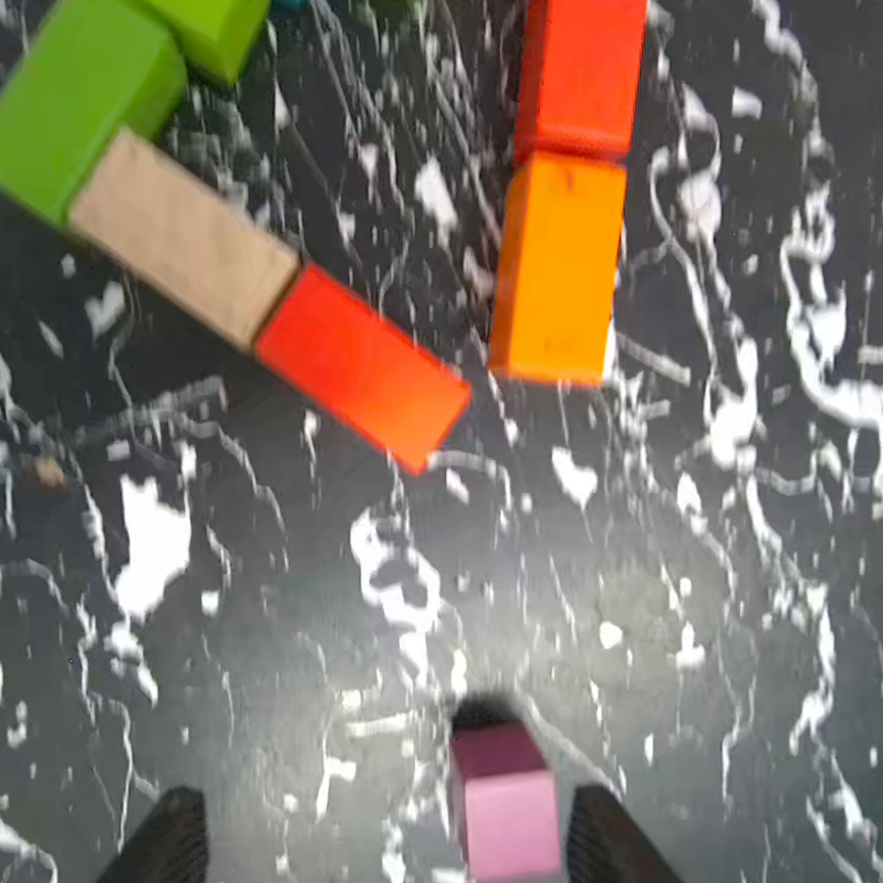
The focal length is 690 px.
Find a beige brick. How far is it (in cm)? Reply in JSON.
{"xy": [158, 219], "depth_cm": 19.0}
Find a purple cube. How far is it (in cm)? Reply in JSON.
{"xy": [505, 786], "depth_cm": 20.8}
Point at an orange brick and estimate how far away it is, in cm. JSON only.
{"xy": [567, 194], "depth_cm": 19.9}
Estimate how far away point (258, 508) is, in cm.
22.6
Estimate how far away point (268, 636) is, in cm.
22.9
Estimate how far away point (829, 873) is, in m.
0.253
